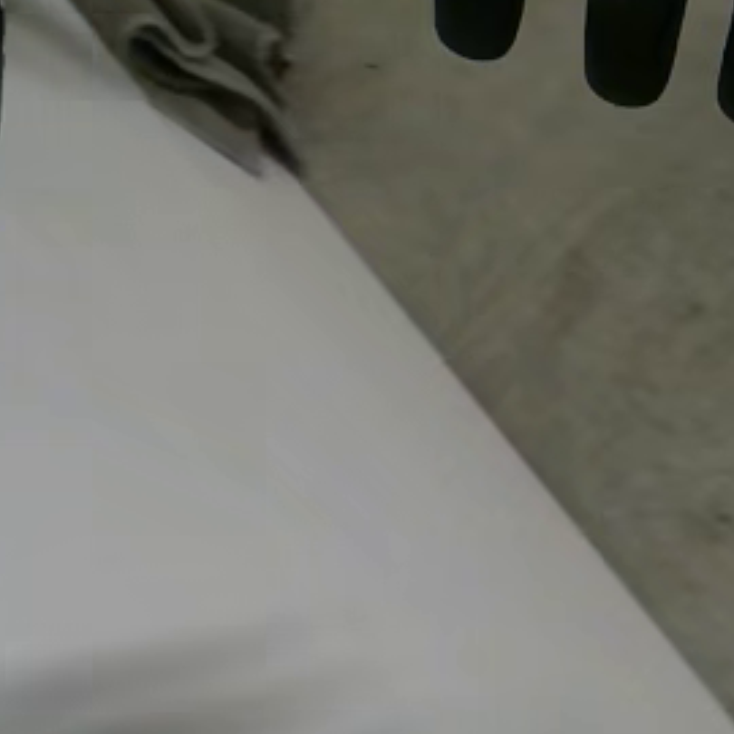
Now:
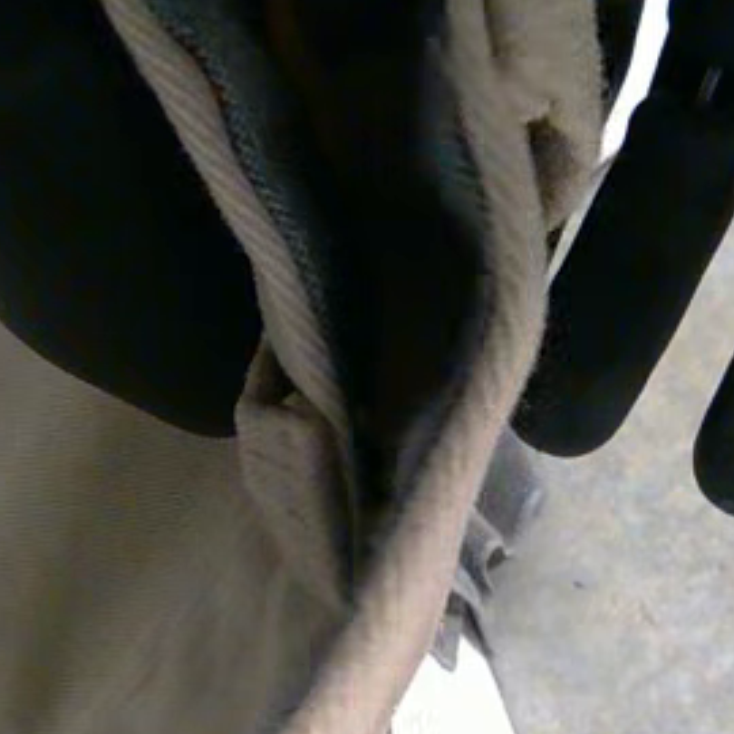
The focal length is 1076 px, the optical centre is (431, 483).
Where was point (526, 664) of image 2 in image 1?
[341, 168]
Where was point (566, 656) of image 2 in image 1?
[381, 143]
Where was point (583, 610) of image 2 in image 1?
[385, 90]
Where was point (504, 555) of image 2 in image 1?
[286, 60]
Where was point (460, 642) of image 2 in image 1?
[261, 159]
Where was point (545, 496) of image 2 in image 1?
out of view
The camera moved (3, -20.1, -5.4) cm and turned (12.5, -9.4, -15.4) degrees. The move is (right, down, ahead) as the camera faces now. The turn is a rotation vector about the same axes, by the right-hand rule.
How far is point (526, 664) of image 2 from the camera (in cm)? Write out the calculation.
In image 1: (341, 168)
Lens distortion: small
Without the rotation = (341, 168) rotated by (-12.5, 9.4, 15.4) degrees = (570, 419)
Parallax in y = 419 - 664 = -245 px
Pixels from centre = 419 - 483 = -64 px
Depth = (focal length * move down - pixels from centre * move ahead) / parallax = (1076 * (-20.1) - (-64) * (-5.4)) / (-245) = (-21627.6 - 345.6) / (-245) = -21973.2 / (-245) = 89.7 cm
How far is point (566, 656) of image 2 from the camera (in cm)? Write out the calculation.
In image 1: (381, 143)
Lens distortion: small
Without the rotation = (381, 143) rotated by (-12.5, 9.4, 15.4) degrees = (614, 406)
Parallax in y = 406 - 656 = -250 px
Pixels from centre = 406 - 483 = -77 px
Depth = (focal length * move down - pixels from centre * move ahead) / parallax = (1076 * (-20.1) - (-77) * (-5.4)) / (-250) = (-21627.6 - 415.8) / (-250) = -22043.4 / (-250) = 88.2 cm
